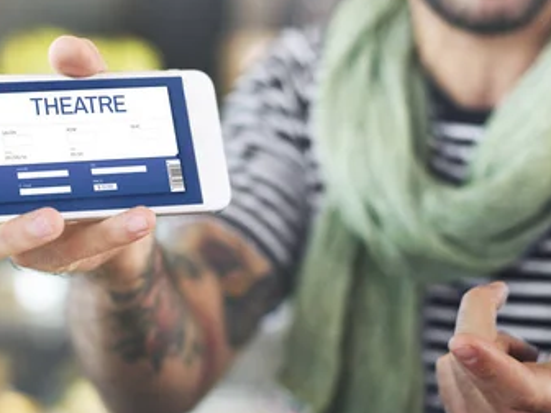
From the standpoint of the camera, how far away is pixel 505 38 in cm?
107

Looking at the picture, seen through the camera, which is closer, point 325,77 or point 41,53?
point 325,77

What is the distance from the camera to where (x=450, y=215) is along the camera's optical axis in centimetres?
106

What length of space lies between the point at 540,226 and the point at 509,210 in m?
0.03

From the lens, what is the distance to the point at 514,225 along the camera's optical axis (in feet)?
3.44

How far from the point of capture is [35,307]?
2666 mm

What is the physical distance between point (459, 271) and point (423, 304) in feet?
0.15

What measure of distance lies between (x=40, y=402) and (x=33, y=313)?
0.36 metres

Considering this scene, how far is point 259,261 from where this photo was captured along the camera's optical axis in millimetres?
1146

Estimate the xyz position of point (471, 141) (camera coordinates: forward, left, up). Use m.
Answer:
(1.11, -0.16, 0.05)

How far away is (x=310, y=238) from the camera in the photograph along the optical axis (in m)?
1.17

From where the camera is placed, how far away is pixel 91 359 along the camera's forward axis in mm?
1052

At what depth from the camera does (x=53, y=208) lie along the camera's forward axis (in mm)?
762

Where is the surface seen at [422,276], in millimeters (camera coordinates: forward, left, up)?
(1093, -117, -55)

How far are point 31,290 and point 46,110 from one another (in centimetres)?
191

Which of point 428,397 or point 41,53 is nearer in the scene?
point 428,397

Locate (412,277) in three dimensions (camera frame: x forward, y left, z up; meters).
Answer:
(1.10, -0.11, -0.06)

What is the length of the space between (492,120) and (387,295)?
0.17 metres

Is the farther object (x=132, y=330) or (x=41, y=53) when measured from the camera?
(x=41, y=53)

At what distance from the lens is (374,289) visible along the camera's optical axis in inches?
44.4

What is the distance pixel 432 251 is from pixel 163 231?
221mm
